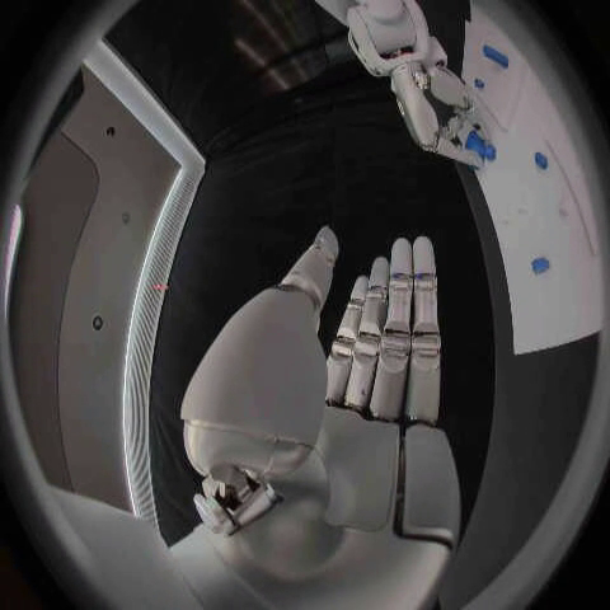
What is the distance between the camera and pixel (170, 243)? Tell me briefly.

It's 1.194 meters away.

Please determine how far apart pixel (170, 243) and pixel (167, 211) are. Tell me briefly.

It's about 0.273 meters.

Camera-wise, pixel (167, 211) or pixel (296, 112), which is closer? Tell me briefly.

Pixel (296, 112) is nearer the lens.

